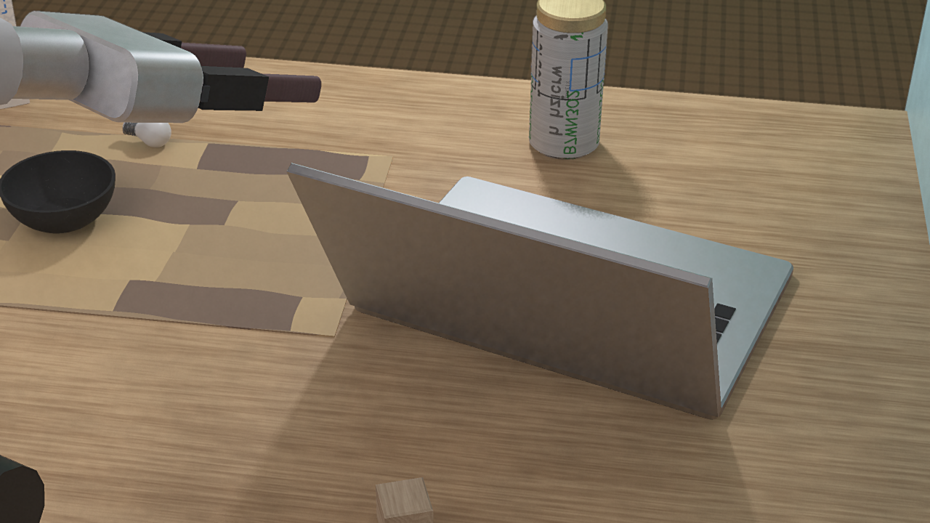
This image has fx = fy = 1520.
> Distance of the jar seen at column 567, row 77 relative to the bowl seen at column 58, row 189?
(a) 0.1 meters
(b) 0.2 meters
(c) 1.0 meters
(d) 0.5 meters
(d)
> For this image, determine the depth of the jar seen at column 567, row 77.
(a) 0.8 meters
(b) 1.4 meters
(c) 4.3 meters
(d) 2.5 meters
(b)
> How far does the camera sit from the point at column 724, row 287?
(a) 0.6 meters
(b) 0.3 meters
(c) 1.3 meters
(c)
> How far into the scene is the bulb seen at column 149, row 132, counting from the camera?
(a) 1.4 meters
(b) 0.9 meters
(a)
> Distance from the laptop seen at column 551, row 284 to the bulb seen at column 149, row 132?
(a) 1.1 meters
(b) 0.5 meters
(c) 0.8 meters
(b)
